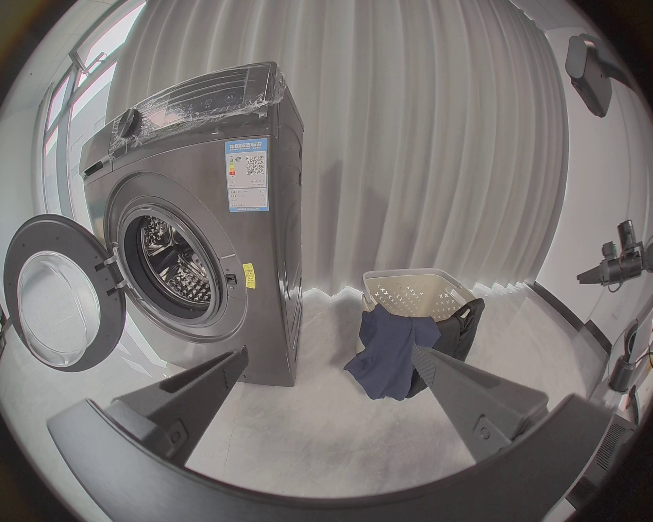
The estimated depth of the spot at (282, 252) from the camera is 339 mm.
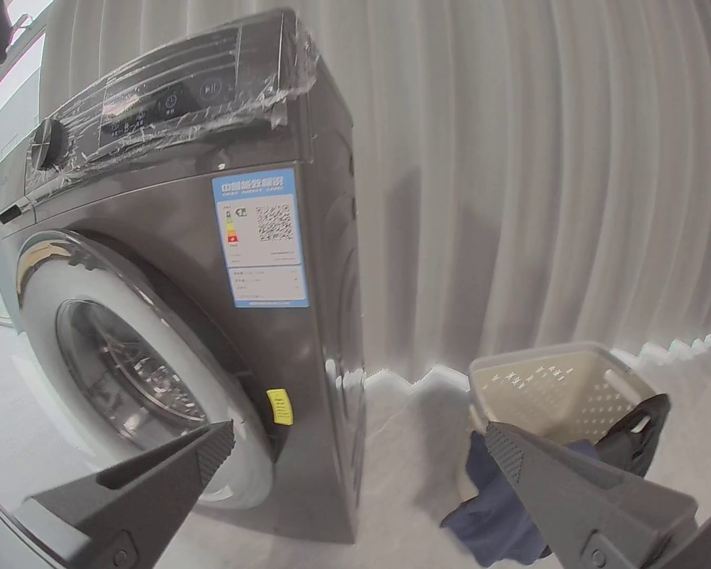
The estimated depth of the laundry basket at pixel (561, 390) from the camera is 573 mm.
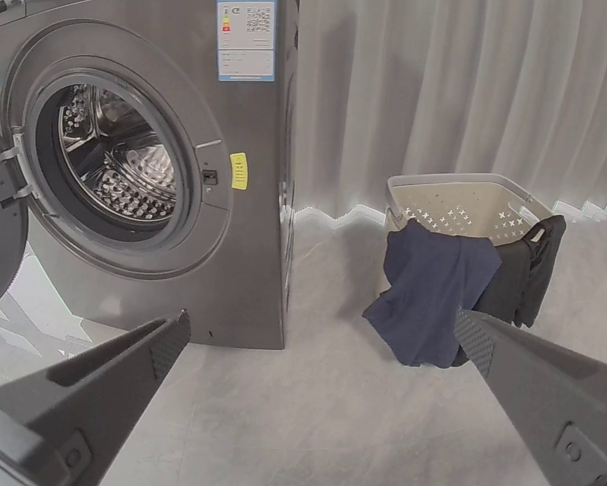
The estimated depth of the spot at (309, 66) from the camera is 784 mm.
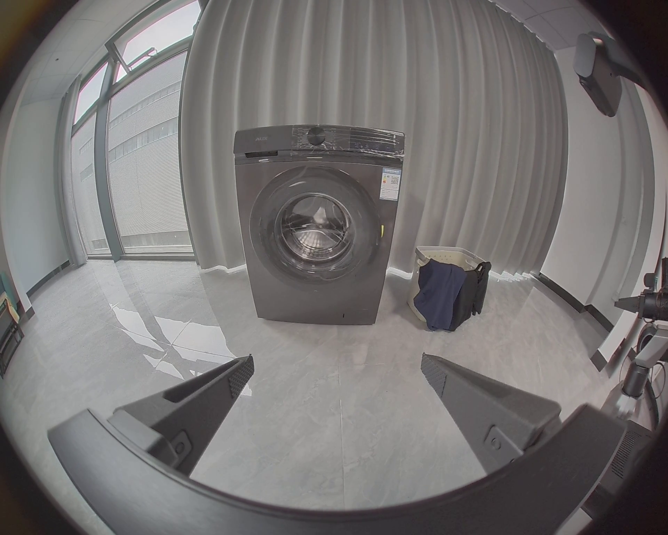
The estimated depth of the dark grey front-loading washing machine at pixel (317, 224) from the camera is 668 mm.
